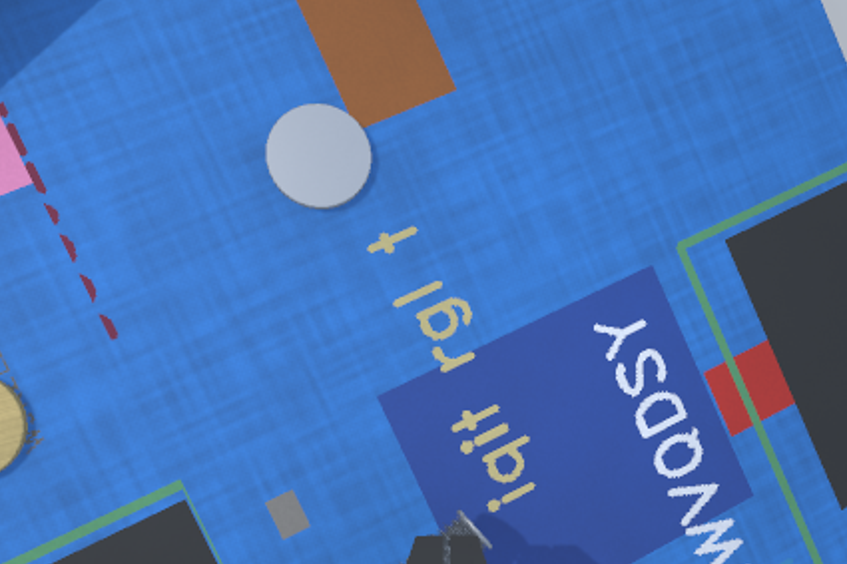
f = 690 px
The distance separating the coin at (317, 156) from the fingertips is 8.0 cm.
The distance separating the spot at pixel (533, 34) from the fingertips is 10.8 cm.
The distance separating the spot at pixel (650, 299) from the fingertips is 7.3 cm.
